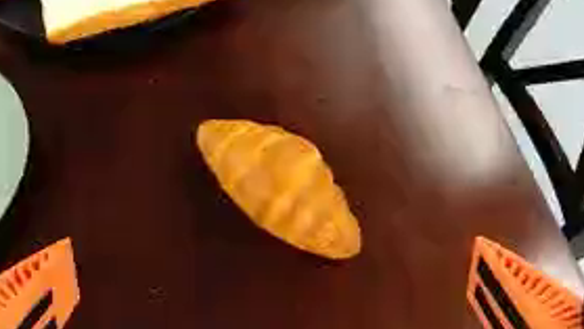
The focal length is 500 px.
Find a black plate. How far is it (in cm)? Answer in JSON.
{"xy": [19, 13], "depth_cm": 45.8}
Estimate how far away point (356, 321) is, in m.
0.310
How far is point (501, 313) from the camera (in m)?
0.155
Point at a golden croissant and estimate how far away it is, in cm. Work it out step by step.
Pixel: (271, 170)
Opposite edges: (219, 119), (354, 254)
Size in pixels = sqrt((354 - 219)^2 + (254 - 119)^2) = 191 px
Real size: about 13.3 cm
Distance = focal length * real size / size in pixels = 500 * 13.3 / 191 = 34.8 cm
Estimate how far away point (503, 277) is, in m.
0.154
